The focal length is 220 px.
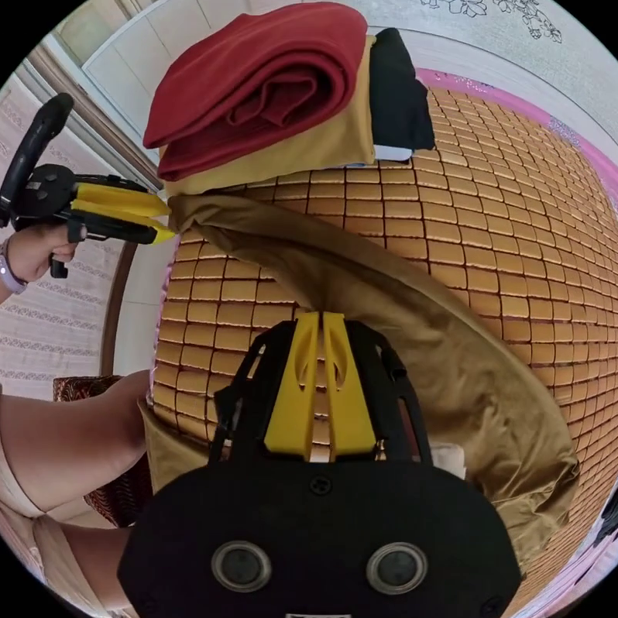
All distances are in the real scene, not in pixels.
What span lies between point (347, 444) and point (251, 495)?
3.1cm

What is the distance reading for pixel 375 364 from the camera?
0.272ft

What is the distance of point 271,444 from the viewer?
2.30 inches

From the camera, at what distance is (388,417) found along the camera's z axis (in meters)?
0.063

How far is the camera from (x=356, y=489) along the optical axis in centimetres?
4.1

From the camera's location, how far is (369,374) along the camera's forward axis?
0.079 metres

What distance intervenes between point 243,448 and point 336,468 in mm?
29

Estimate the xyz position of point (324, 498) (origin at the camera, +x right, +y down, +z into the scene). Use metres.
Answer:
(0.003, 0.044, 0.040)

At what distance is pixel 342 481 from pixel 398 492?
0.014 metres

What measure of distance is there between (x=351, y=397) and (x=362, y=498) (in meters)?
0.035

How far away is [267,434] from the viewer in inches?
2.41

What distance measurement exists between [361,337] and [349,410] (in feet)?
0.126

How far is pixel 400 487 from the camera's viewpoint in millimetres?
40

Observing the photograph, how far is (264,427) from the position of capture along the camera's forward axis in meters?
0.063

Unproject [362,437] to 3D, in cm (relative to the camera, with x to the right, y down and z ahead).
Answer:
(1.6, 3.9, 5.8)

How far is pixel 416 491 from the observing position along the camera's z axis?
0.125 feet

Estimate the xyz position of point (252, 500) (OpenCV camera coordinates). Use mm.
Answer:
(-14, 46, 39)
